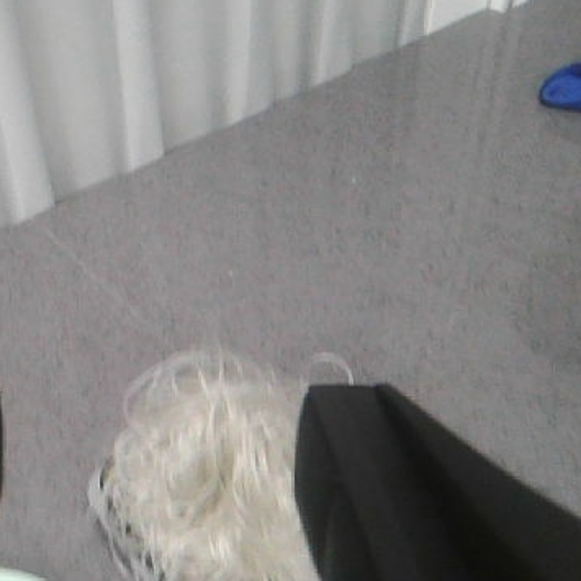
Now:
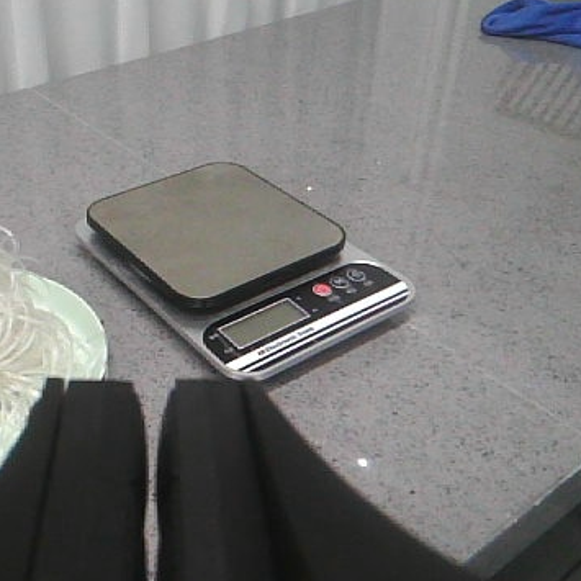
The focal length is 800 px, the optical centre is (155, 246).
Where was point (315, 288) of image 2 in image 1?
out of view
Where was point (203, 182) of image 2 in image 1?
hidden
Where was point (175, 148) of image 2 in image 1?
[198, 317]
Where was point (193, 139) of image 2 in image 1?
[218, 303]
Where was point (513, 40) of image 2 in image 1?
[578, 115]
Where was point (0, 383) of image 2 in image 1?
out of view
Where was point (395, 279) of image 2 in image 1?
out of view
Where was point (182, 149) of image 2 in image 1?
[206, 320]
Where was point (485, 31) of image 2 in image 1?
[545, 103]
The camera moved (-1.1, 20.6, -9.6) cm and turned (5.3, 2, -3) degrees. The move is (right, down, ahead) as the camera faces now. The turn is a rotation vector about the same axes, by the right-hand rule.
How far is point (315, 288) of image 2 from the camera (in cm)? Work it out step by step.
Match in image 1: out of view, so can't triangulate
Depth ≈ 50.2 cm
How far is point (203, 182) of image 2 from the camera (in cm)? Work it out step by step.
Match in image 1: hidden, so can't triangulate
Depth ≈ 59.2 cm
